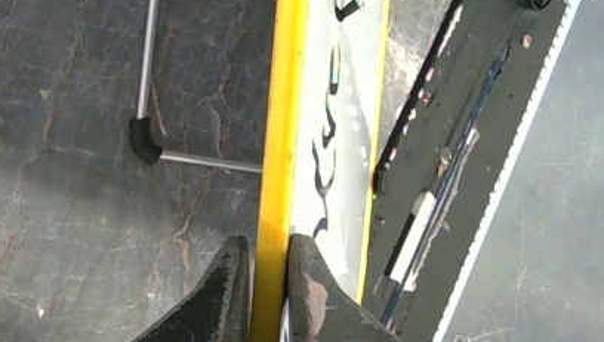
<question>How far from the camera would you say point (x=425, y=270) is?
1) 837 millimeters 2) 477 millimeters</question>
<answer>2</answer>
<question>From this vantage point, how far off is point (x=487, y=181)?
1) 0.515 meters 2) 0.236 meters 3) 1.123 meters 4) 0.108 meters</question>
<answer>1</answer>
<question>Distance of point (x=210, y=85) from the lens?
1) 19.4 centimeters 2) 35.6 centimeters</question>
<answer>2</answer>
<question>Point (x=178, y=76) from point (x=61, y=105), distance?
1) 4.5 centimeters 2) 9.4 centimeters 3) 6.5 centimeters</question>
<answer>3</answer>
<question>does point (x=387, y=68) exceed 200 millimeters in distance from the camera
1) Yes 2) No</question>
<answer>1</answer>
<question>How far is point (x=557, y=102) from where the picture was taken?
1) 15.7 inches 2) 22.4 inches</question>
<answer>2</answer>
